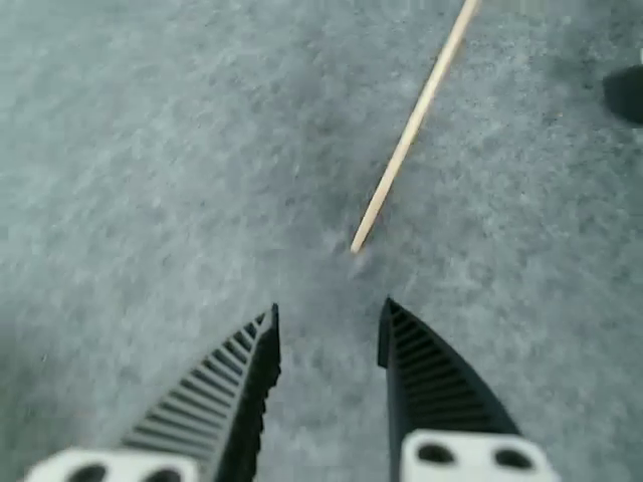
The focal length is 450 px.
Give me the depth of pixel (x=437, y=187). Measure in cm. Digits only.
24.8
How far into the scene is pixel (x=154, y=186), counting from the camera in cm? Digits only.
26.7
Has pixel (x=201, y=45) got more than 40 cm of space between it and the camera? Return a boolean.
False
